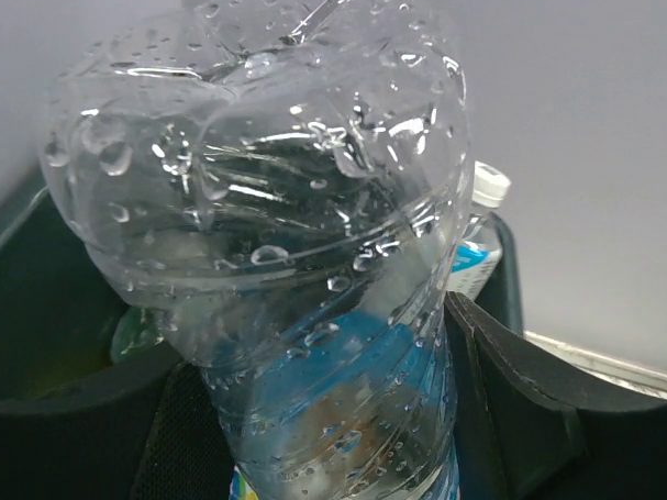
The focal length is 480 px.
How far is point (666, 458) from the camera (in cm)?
4.4
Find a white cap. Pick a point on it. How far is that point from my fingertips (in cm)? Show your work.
Where the fingertips would meet: pixel (350, 301), depth: about 14.9 cm
White cap: pixel (490, 181), depth: about 28.0 cm
Forward = object depth - fingertip depth = 28.0 - 14.9 = 13.1 cm
Right of the fingertips: about 7.6 cm
Down from the fingertips: about -5.4 cm
Straight-line distance = sqrt(forward^2 + right^2 + down^2) = sqrt(13.1^2 + 7.6^2 + (-5.4)^2) = 16.1 cm
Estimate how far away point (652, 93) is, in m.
0.43
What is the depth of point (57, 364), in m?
0.29
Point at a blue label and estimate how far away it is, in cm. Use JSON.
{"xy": [467, 257], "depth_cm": 28.0}
